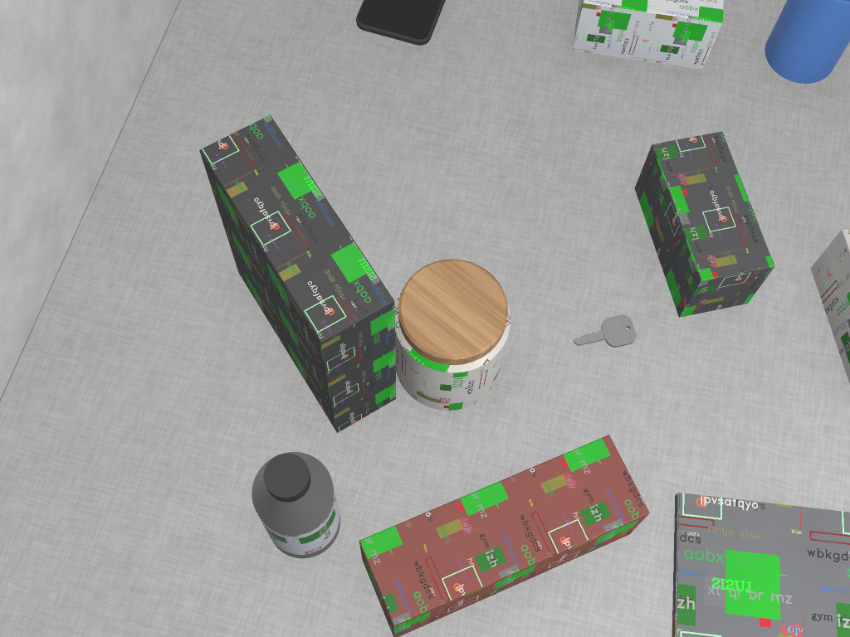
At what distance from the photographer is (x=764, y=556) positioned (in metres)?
0.823

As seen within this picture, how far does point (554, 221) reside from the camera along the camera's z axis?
0.946 metres

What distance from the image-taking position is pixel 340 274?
27.69 inches

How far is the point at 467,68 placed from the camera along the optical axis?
1008 millimetres

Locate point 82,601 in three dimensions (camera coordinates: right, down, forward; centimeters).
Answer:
(-25.7, 21.3, 81.0)

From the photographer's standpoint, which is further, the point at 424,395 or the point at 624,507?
the point at 424,395

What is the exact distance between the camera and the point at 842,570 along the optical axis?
820mm

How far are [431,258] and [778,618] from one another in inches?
15.67

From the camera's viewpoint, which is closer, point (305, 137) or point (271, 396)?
point (271, 396)

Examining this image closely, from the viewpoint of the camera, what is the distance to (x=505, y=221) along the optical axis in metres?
0.945

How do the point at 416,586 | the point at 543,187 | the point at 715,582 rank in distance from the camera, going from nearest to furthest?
the point at 416,586 → the point at 715,582 → the point at 543,187

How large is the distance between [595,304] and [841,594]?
296 mm

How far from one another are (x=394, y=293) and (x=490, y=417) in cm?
13.5

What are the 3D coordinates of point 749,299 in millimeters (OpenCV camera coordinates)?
(273, -16, 907)

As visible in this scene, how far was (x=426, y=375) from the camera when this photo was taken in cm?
80.6

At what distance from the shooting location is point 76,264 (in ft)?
3.018

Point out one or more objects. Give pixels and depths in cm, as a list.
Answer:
- box (501, 535): 76.0 cm
- bottle (297, 504): 72.1 cm

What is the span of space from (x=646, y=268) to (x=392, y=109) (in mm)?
273
